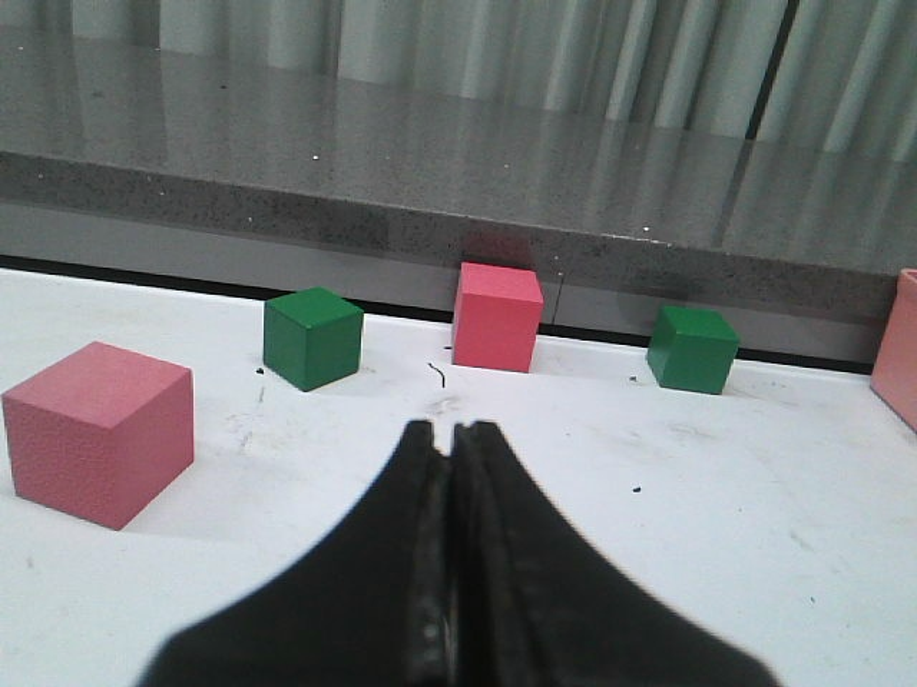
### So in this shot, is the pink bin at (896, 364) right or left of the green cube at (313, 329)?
Right

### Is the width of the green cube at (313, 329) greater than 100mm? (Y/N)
N

